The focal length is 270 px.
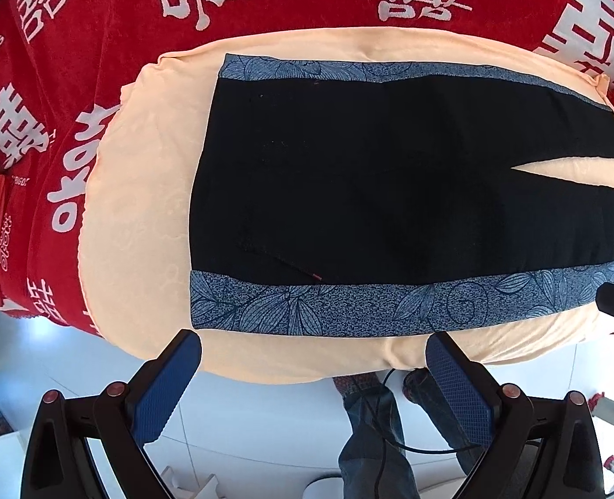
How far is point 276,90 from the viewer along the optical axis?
0.943 ft

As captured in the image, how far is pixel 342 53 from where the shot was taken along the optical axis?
1.045 ft

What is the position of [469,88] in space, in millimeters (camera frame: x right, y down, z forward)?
(216, -216, 262)

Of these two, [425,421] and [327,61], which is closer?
[327,61]

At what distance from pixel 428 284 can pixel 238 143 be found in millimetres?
240

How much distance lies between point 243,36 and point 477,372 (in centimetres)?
48.2

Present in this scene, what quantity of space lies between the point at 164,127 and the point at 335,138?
0.246 metres

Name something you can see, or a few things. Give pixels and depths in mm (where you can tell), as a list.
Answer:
- red cover [90, 12]
- white tiled floor [244, 428]: 709 mm
- peach cloth [134, 200]: 302 mm

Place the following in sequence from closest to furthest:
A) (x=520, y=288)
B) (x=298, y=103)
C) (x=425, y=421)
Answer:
(x=520, y=288)
(x=298, y=103)
(x=425, y=421)

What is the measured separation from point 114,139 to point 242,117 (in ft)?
0.834

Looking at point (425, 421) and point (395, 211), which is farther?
point (425, 421)

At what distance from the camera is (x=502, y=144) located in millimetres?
236

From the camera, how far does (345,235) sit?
243mm

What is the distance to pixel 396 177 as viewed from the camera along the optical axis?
25.2 centimetres

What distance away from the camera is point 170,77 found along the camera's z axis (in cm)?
33.9

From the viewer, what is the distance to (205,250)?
243mm

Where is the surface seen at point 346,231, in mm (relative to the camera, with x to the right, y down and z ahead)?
(36, -16, 244)

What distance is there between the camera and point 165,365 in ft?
0.265
